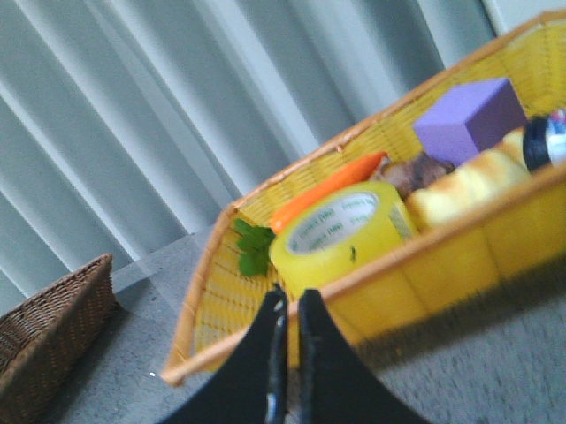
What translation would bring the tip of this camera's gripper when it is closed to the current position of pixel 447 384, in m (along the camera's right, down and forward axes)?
(0.082, 0.062, 0.107)

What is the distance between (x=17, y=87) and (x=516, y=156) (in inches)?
28.70

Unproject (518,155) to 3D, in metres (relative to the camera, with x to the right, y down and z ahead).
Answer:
(0.155, -0.032, 0.292)

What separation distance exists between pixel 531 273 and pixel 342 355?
0.223 m

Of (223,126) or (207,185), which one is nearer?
(223,126)

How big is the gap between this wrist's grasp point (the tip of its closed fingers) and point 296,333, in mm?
27

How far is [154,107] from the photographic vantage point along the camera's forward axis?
2.408ft

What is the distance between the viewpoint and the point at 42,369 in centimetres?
46.3

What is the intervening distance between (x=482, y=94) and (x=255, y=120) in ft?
1.392

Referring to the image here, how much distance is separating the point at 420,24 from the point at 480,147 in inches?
14.38

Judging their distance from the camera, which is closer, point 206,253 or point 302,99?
point 206,253

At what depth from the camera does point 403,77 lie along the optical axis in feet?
2.090

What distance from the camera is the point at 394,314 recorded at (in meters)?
0.259

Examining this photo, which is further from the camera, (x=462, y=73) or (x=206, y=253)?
(x=462, y=73)

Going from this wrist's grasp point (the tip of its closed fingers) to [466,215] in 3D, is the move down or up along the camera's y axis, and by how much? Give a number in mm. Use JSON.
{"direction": "up", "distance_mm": 26}

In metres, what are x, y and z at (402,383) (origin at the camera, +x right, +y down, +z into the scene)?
(0.064, 0.100, 0.242)

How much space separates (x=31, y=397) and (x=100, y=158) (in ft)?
1.394

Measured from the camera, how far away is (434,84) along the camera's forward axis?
465 millimetres

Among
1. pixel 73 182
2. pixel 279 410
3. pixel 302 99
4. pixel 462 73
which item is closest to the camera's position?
pixel 279 410

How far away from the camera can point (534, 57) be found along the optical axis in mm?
432

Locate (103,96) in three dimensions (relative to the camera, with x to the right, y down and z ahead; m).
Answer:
(-0.297, -0.172, 0.705)

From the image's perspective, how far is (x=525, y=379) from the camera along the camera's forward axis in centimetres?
20.3

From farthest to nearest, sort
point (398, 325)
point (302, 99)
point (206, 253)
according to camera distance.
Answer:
point (302, 99) → point (206, 253) → point (398, 325)

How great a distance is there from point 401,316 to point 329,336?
191mm

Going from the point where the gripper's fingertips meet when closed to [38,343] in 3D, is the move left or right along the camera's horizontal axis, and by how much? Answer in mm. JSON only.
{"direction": "left", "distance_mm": 263}

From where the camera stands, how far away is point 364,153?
1.560ft

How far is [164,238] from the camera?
2.685 feet
